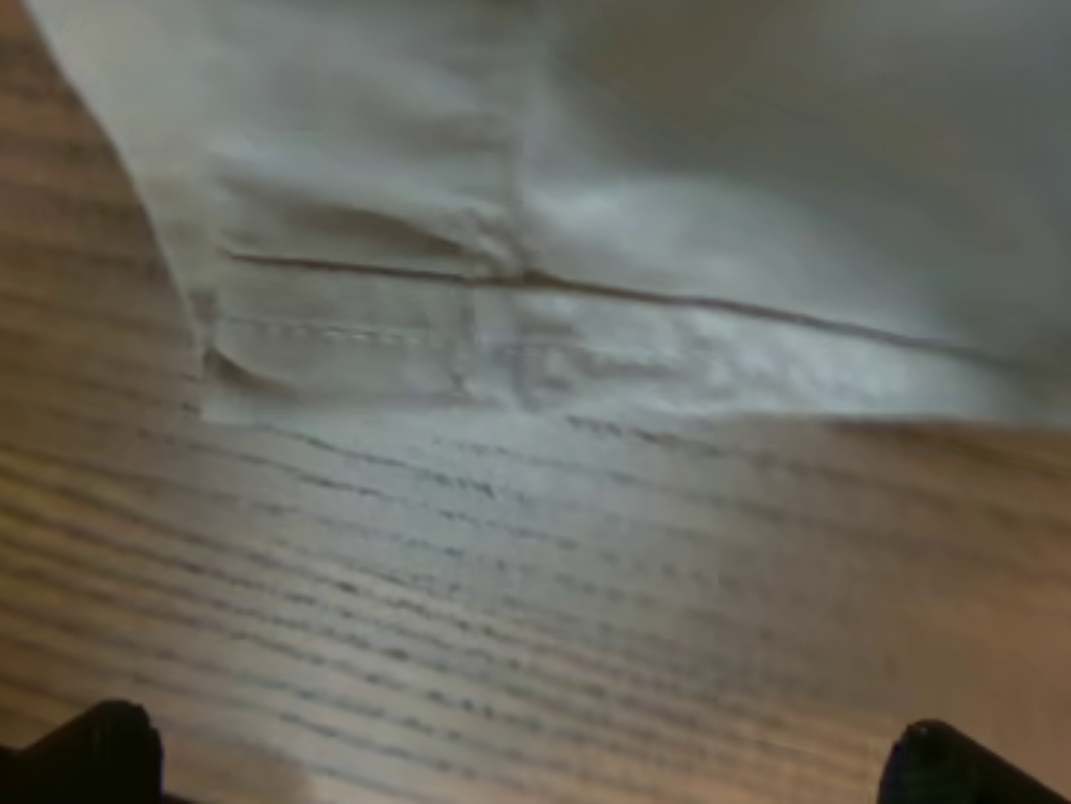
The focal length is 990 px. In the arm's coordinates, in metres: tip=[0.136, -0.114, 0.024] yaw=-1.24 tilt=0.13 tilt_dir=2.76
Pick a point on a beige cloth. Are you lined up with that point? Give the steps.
Beige cloth: at (999, 138)
Where the gripper would land: (545, 523)
Error right in the image ≈ 0.043 m
Error up in the image ≈ 0.052 m
Image right, in the arm's axes = (cos(yaw), sin(yaw)) = (cos(-1.24), sin(-1.24)) = (0.325, -0.946)
Image up, in the arm's axes = (-sin(yaw), cos(yaw)) = (0.946, 0.325)
Move = error right · image right + error up · image up = 0.043 · (0.325, -0.946) + 0.052 · (0.946, 0.325) = (0.063, -0.024) m
New position = tip + move = (0.136, -0.114) + (0.063, -0.024) = (0.199, -0.138) m
Length of the move = √(0.063² + (-0.024)²) = 0.067 m
Lined up (within 0.02 m)? 0.067 ≥ 0.02, so no
